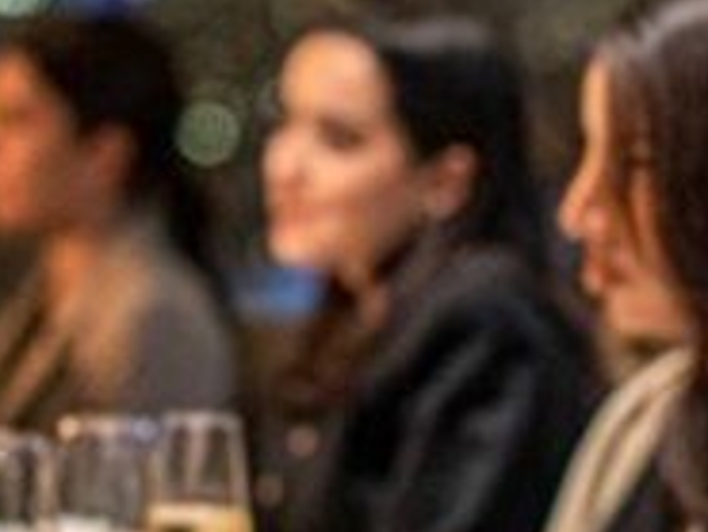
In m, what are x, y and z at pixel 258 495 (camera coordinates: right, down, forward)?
(-0.13, 0.30, 5.84)

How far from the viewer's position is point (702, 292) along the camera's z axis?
13.5 feet

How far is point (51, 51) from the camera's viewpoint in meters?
6.89

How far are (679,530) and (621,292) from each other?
0.23 metres

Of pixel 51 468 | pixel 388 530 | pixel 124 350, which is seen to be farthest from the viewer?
pixel 124 350

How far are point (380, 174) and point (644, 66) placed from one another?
1.51 m

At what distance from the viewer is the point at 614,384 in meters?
5.71

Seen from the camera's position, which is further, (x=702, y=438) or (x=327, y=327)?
(x=327, y=327)

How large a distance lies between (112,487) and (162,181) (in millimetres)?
2851

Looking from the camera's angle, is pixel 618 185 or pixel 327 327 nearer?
pixel 618 185

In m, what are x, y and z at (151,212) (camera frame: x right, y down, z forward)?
(-0.31, -0.08, 6.79)

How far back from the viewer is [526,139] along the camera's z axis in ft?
18.7

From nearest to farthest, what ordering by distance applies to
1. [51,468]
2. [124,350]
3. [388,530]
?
[51,468] < [388,530] < [124,350]

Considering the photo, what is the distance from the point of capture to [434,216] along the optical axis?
221 inches

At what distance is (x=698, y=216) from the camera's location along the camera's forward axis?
410 cm

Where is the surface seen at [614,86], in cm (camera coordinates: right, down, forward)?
(25, -17, 419)

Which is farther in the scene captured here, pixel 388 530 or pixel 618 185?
pixel 388 530

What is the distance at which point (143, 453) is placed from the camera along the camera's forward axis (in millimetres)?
4017

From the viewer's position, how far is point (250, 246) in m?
7.18

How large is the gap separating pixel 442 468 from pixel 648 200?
122cm

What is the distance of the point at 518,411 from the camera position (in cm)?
529

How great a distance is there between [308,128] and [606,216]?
1.56 metres

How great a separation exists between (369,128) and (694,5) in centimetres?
152
